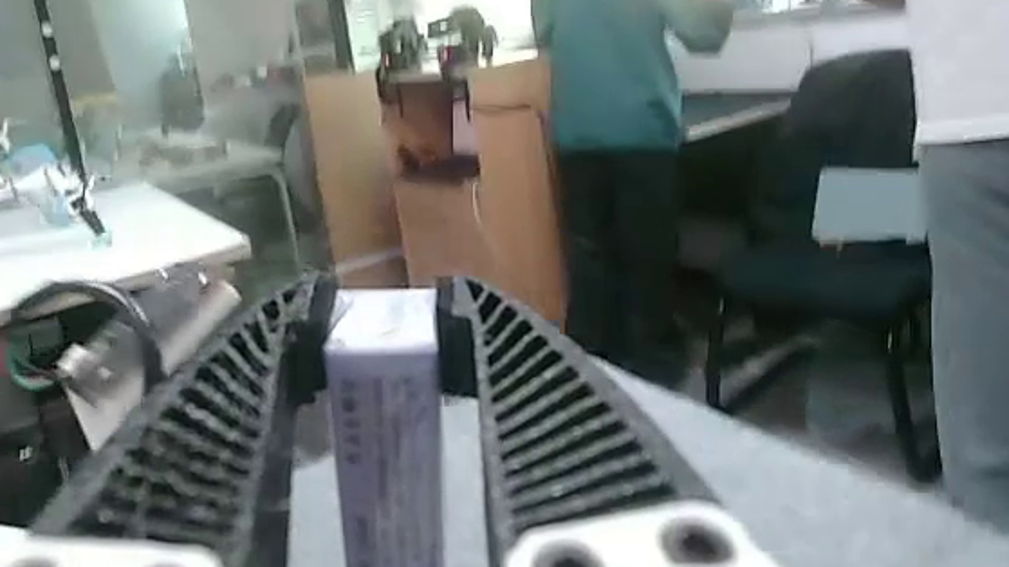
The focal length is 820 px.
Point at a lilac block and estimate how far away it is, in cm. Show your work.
Position in the image: (387, 414)
Edge pixels: (334, 451), (440, 446)
Apparent size = sqrt((440 - 334)^2 + (451 - 446)^2) = 106 px
Actual size ≈ 1.6 cm
Distance from the camera = focal length * actual size / apparent size = 820 * 1.6 / 106 = 12.4 cm
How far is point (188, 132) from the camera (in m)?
2.421
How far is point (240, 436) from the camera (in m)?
0.094
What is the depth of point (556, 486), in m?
0.087
